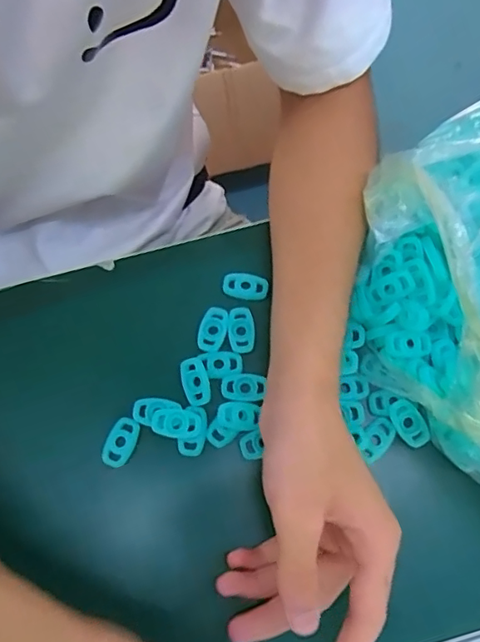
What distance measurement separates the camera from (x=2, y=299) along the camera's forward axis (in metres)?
0.416

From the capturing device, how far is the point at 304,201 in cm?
35.5

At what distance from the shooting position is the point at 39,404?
16.17 inches

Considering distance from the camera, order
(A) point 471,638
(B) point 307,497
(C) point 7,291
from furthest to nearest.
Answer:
1. (C) point 7,291
2. (A) point 471,638
3. (B) point 307,497

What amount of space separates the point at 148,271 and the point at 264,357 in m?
0.155

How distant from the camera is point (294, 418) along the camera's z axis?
28.5 centimetres

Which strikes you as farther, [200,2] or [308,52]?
[308,52]

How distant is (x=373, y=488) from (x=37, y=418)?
26.0 cm

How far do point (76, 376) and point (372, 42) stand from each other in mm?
325

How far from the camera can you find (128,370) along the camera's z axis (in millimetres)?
454

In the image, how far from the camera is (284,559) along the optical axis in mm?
259

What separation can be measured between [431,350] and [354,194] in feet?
0.377

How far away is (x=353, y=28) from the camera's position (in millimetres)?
323

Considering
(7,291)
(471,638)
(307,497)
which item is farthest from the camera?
(7,291)

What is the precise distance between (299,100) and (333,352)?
0.599ft

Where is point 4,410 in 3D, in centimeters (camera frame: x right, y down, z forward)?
(-17.5, 6.7, 39.3)

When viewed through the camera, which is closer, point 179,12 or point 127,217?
point 179,12

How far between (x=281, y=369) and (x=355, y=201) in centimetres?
12.2

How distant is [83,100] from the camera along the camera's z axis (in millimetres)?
302

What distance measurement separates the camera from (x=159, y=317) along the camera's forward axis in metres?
0.470

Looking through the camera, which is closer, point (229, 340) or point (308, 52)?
point (308, 52)

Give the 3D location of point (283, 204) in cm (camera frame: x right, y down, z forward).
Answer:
(2.9, -7.9, 36.5)

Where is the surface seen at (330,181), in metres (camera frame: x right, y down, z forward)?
(0.060, -0.092, 0.354)
